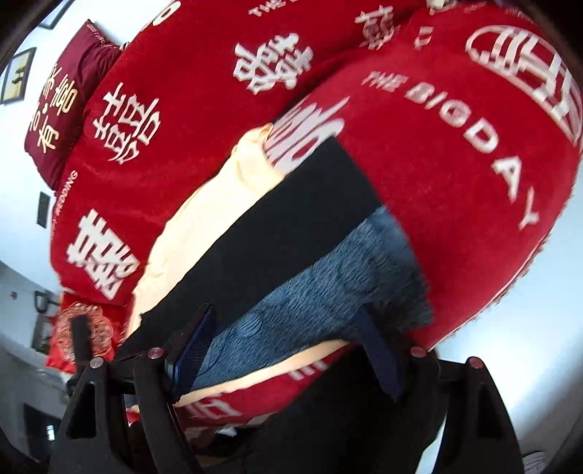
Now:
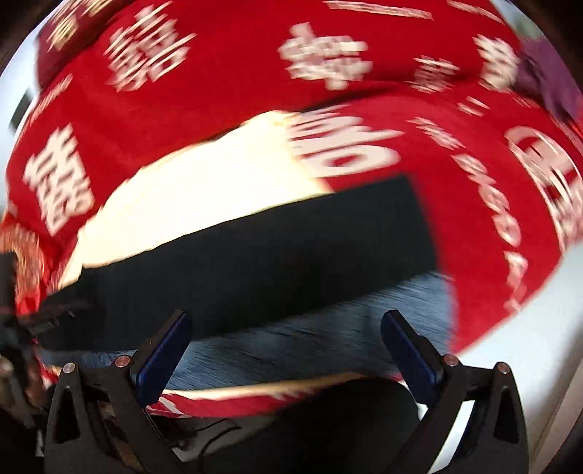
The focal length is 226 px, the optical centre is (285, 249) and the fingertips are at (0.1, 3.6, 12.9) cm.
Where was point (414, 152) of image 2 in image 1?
[357, 111]
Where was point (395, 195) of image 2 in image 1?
[329, 159]
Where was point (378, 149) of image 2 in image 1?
[329, 125]
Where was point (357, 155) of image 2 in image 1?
[314, 139]
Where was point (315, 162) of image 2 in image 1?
[284, 162]
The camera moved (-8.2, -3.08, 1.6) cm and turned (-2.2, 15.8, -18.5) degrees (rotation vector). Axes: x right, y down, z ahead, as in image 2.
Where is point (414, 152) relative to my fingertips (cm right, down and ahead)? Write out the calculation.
In image 1: (357, 111)
Lens distortion: significant, but it mostly cancels in the depth
Without the rotation = (357, 111) rotated by (2.2, -15.8, 18.5) degrees = (333, 128)
Shift in x = 333 - 414 = -81 px
Pixels from centre = 333 - 285 = 48 px
Depth = (focal length * move right - pixels from centre * move ahead) / shift = (226 * (-8.2) - 48 * 1.6) / (-81) = (-1853.2 - 76.8) / (-81) = -1930 / (-81) = 23.8 cm
Right of the camera ≈ 16.6 cm
Down from the camera ≈ -12.6 cm
From the fingertips = (right, down, depth) - fingertips = (16.6, -12.6, 23.8) - (0.1, 3.6, 12.9) = (16.5, -16.2, 10.9) cm
Between the fingers? no
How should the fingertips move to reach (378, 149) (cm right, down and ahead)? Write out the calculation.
In image 1: (329, 125)
Lens distortion: significant, but it mostly cancels in the depth
Without the rotation = (329, 125) rotated by (2.2, -15.8, 18.5) degrees = (305, 129)
Shift in x = 305 - 378 = -73 px
Pixels from centre = 305 - 285 = 20 px
Depth = (focal length * move right - pixels from centre * move ahead) / shift = (226 * (-8.2) - 20 * 1.6) / (-73) = (-1853.2 - 32) / (-73) = -1885.2 / (-73) = 25.8 cm
Right of the camera ≈ 12.2 cm
Down from the camera ≈ -13.2 cm
From the fingertips = (right, down, depth) - fingertips = (12.2, -13.2, 25.8) - (0.1, 3.6, 12.9) = (12.1, -16.8, 12.9) cm
Between the fingers? no
